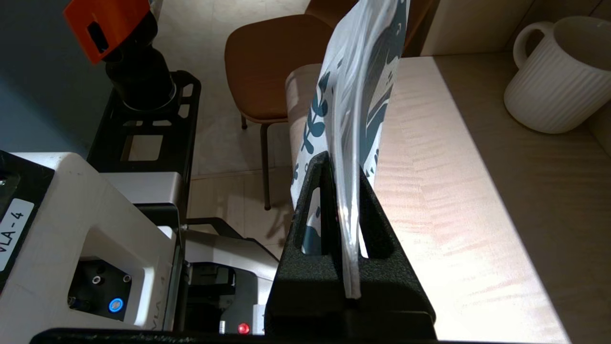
Would you say the spot at pixel column 4, row 309 or the spot at pixel column 551, row 149 is farther from the camera?
Answer: spot at pixel column 551, row 149
Would you say the spot at pixel column 592, row 163 or the spot at pixel column 471, row 296 is farther from the camera?
Answer: spot at pixel column 592, row 163
Would you say the spot at pixel column 430, row 38 or the ribbed white mug at column 556, row 77 is farther from the camera?
Answer: spot at pixel column 430, row 38
Would you say the spot at pixel column 531, row 93 or the spot at pixel column 489, row 261 is farther from the camera?
Answer: spot at pixel column 531, row 93
Could you tell me how far apart the spot at pixel column 531, row 93 and the spot at pixel column 4, row 309 really are? Report lengths in meters. Leave out the unit.
Answer: 0.485
